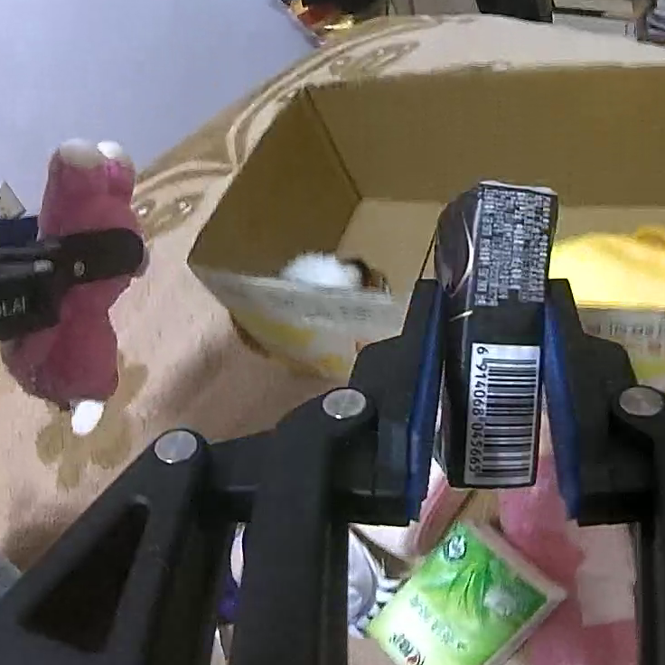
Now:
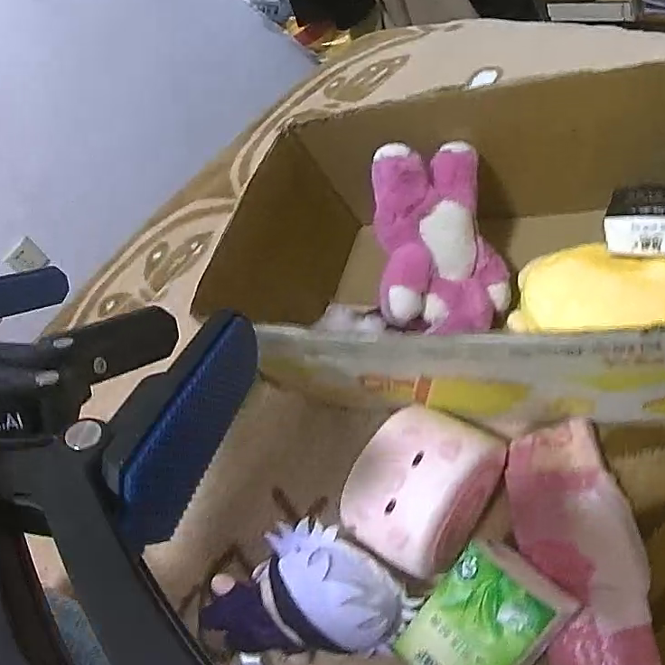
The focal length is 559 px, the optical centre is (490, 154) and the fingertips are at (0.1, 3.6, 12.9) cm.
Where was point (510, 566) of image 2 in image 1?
[499, 549]
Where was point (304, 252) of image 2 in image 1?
[304, 217]
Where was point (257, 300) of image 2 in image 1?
[253, 259]
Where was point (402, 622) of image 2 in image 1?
[376, 604]
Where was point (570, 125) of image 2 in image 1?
[591, 115]
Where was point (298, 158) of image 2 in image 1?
[307, 122]
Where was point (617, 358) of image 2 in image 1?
[632, 340]
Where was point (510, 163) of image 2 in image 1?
[525, 147]
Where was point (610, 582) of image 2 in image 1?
[598, 571]
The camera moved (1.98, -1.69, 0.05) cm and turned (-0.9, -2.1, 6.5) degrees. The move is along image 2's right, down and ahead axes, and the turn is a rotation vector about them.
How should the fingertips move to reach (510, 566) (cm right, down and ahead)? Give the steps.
Same point in image 1: (499, 549)
Lens distortion: too large to triangulate
Estimated depth ≈ 18.4 cm
Right of the camera ≈ 0.8 cm
Down from the camera ≈ 17.0 cm
Offset = (right, down, depth) − fingertips = (0.8, 17.0, 18.4) − (0.1, 3.6, 12.9) = (0.7, 13.4, 5.5) cm
Between the fingers? no
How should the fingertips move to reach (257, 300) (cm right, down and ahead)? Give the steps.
Same point in image 1: (253, 259)
Lens distortion: too large to triangulate
Estimated depth ≈ 29.4 cm
Right of the camera ≈ -13.4 cm
Down from the camera ≈ 8.4 cm
Offset = (right, down, depth) − fingertips = (-13.4, 8.4, 29.4) − (0.1, 3.6, 12.9) = (-13.5, 4.8, 16.5) cm
Between the fingers? no
